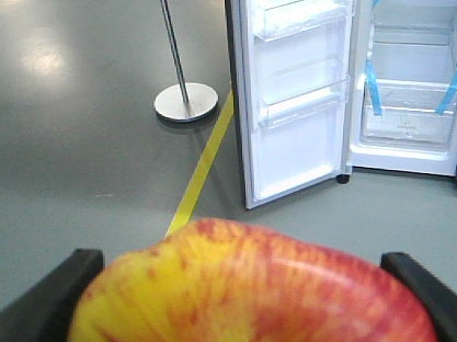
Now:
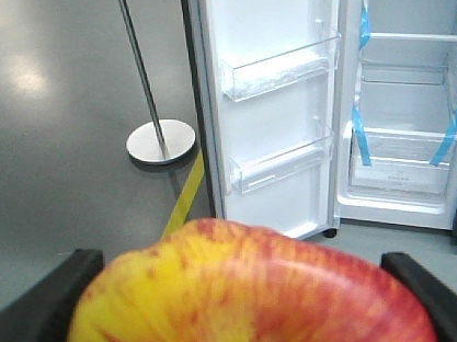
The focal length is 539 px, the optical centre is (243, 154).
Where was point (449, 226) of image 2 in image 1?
[452, 172]
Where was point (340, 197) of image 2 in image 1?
[352, 146]
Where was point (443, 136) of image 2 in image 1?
[447, 86]
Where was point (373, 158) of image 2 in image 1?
[383, 107]
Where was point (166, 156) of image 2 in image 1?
[190, 114]
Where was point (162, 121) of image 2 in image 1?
[187, 83]
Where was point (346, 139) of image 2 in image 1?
[359, 90]
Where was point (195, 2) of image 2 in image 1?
out of view
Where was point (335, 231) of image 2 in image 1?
[348, 177]
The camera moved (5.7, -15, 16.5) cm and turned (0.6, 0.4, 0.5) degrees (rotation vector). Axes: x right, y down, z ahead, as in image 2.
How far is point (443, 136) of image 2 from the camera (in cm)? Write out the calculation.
Same point in image 1: (447, 86)
Lens distortion: small
With the camera's turn undone = (447, 86) rotated by (-0.6, -0.4, -0.5) degrees = (442, 90)
Disparity in y = 90 − 136 = -46 px
Pixels from centre = 90 − 154 = -64 px
Depth = (focal length × move down − pixels from centre × move ahead) ÷ disparity = (539 × (-15) − (-64) × 16.5) ÷ (-46) = (-8085 − (-1056)) ÷ (-46) = -7029 ÷ (-46) = 152.8 cm
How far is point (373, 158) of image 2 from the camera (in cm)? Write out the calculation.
Same point in image 1: (383, 107)
Lens distortion: small
With the camera's turn undone = (383, 107) rotated by (-0.6, -0.4, -0.5) degrees = (378, 112)
Disparity in y = 112 − 158 = -46 px
Pixels from centre = 112 − 154 = -42 px
Depth = (focal length × move down − pixels from centre × move ahead) ÷ disparity = (539 × (-15) − (-42) × 16.5) ÷ (-46) = (-8085 − (-693)) ÷ (-46) = -7392 ÷ (-46) = 160.7 cm
